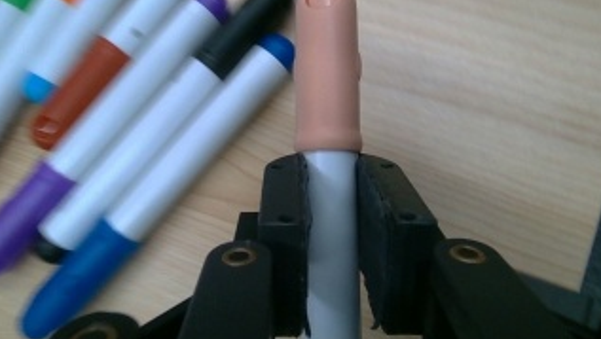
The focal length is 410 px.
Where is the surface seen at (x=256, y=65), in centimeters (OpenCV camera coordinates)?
(-1.6, -3.8, 14.7)

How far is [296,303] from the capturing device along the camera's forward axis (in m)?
0.076

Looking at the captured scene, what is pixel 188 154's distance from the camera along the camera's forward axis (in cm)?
14.4

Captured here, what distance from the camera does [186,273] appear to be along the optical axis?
15.0 centimetres

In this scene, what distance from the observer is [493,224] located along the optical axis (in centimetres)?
14.4

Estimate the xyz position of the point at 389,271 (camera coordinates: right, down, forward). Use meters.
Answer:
(0.016, 0.018, 0.075)

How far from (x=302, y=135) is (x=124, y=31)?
10.1 centimetres

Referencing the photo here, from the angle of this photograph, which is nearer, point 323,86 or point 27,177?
point 323,86

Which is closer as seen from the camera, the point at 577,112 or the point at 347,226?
the point at 347,226

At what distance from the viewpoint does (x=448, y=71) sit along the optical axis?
0.155m

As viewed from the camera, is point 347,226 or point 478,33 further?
point 478,33

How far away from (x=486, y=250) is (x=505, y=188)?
8.5 centimetres

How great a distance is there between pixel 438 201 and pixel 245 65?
0.085 metres

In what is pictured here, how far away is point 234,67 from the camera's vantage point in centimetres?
15.1

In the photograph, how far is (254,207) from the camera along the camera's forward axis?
152mm

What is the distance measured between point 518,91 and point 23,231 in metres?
0.186

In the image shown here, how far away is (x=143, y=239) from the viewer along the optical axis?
0.145 metres
